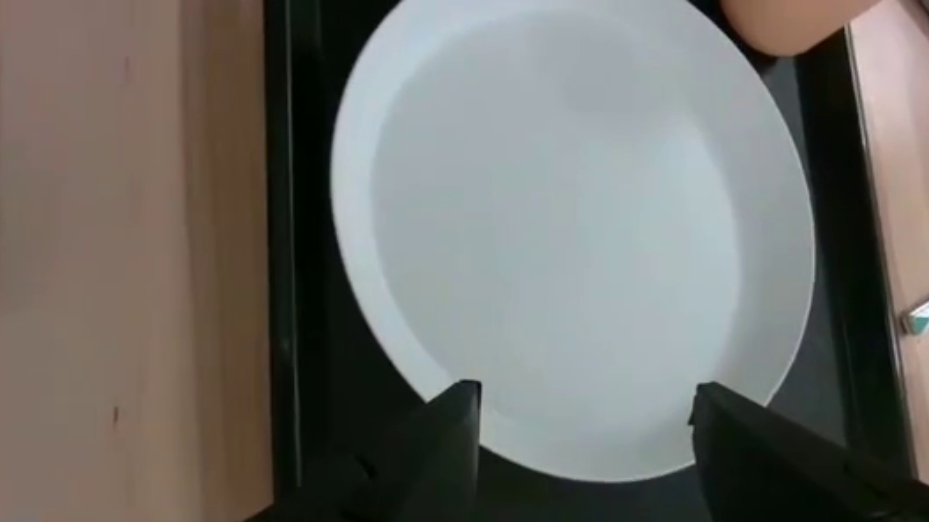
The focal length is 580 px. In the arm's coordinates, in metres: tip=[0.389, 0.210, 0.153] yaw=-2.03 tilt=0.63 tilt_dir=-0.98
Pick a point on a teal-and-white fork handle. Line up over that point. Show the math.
Teal-and-white fork handle: at (922, 318)
Spot straight below the gripper: (447, 416)
Gap right in the picture ≈ 0.328 m
Gap up in the picture ≈ 0.066 m
Picture right, in the arm's axes = (cos(yaw), sin(yaw)) = (cos(-2.03), sin(-2.03)) = (-0.443, -0.896)
Picture up, in the arm's axes = (-sin(yaw), cos(yaw)) = (0.896, -0.443)
Move = gap right * picture right + gap up * picture up = 0.328 * (-0.443, -0.896) + 0.066 * (0.896, -0.443) = (-0.086, -0.323) m
Goal = tip + move = (0.389, 0.210) + (-0.086, -0.323) = (0.303, -0.113) m
Length of the move = sqrt((-0.086)^2 + (-0.323)^2) = 0.334 m
Lined up before moving (within 0.02 m)? 0.334 >= 0.02, so no
